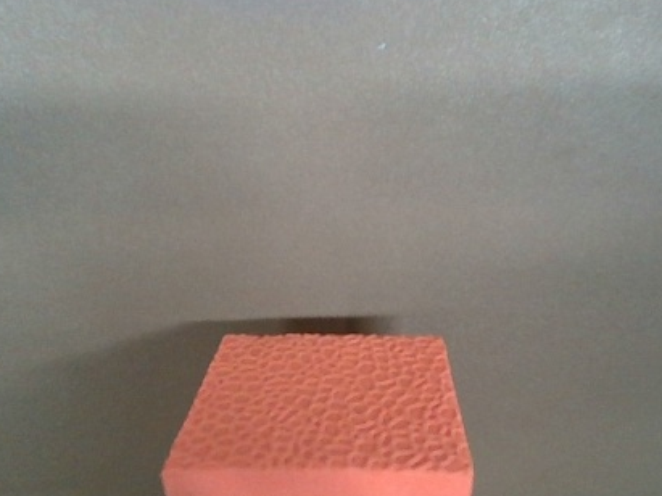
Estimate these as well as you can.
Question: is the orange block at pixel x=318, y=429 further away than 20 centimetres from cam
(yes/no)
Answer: no

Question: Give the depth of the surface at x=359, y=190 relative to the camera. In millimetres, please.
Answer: 180 millimetres

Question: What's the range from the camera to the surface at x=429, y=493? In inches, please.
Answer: 4.5 inches

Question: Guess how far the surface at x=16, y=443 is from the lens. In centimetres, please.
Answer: 19.5 centimetres

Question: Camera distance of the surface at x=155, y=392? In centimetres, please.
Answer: 19.3 centimetres

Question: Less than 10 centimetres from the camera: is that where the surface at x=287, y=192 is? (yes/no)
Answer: no

